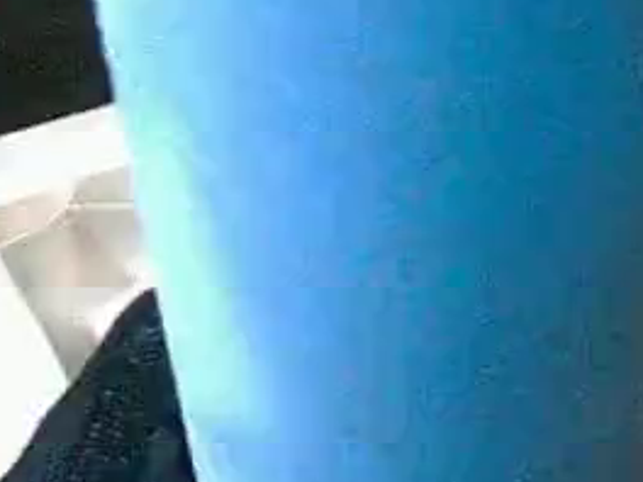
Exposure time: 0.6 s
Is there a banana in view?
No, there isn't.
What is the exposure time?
0.6 s
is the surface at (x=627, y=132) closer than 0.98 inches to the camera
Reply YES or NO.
NO
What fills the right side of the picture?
It is a smooth blue surface, blurry and very close to the camera.
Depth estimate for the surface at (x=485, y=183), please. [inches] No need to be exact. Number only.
2
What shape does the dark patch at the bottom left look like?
Roughly triangular.
